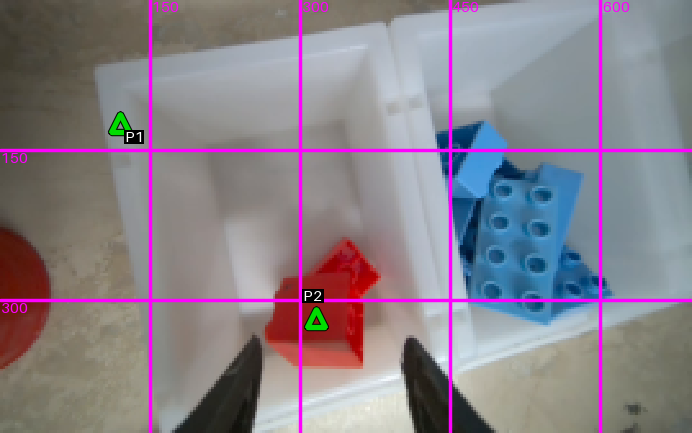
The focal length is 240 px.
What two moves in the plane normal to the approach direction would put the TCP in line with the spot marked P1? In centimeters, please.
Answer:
Left: 8.2 centimeters, up: 7.3 centimeters
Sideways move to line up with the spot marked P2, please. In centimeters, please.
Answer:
Left: 0.7 centimeters
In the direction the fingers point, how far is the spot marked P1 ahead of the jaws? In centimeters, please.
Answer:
3.8 centimeters
